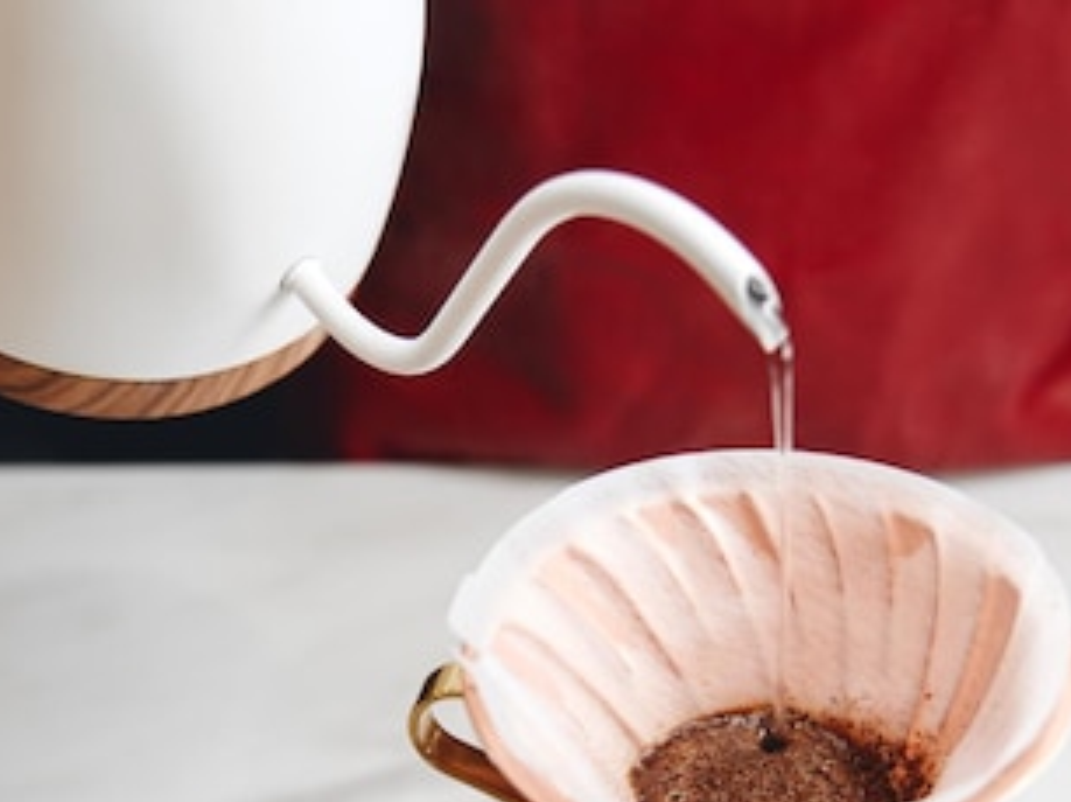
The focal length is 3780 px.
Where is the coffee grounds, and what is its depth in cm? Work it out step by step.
Location: (771, 772)
Edges: (631, 772), (925, 768)
Apparent span = sqrt((925 - 631)^2 + (772 - 768)^2) = 294 px
Real span: about 5.8 cm
Distance from the camera = focal length * real span / apparent span = 3780 * 5.8 / 294 = 74.6 cm
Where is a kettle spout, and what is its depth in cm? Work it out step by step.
Location: (523, 239)
Edges: (306, 306), (736, 239)
Apparent span = sqrt((736 - 306)^2 + (306 - 239)^2) = 435 px
Real span: about 8.1 cm
Distance from the camera = focal length * real span / apparent span = 3780 * 8.1 / 435 = 70.4 cm
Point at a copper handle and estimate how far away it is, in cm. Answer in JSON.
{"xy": [516, 800], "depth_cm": 73.5}
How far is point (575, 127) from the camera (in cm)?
104.3
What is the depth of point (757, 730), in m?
0.760
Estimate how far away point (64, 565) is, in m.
1.041
